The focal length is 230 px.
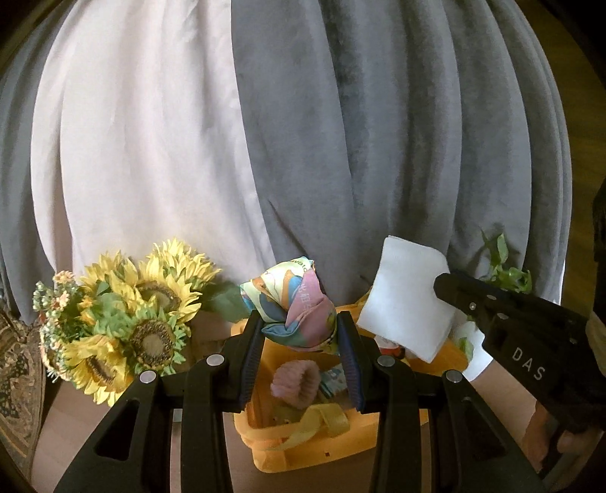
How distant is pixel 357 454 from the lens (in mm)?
237

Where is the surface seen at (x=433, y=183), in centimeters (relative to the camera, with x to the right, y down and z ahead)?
(19.5, -10.9, 28.9)

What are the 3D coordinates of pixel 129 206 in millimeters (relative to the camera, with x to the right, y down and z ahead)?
(-262, -78, 279)

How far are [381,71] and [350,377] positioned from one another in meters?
0.38

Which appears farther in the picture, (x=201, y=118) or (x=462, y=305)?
(x=201, y=118)

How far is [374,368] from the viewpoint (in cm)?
7.6

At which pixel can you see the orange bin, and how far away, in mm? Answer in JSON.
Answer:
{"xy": [303, 451], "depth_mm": 232}

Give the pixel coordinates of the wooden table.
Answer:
(504, 394)

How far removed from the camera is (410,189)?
353 millimetres

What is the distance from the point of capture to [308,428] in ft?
0.56

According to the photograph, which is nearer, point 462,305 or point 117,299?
point 462,305

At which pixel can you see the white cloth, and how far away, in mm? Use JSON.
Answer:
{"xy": [407, 300], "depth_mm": 168}

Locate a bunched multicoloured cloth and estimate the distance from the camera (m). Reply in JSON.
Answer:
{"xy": [294, 307], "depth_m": 0.111}

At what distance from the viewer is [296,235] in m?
0.38

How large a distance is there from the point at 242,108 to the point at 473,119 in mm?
412

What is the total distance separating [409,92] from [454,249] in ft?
1.06

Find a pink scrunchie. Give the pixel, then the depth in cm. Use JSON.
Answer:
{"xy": [295, 383], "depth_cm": 30.5}

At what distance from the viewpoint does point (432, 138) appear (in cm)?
27.2

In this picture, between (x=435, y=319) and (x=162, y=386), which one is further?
(x=435, y=319)

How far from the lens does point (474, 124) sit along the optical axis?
0.930 feet

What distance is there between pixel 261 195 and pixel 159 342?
0.29m

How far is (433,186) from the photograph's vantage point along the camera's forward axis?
290 mm
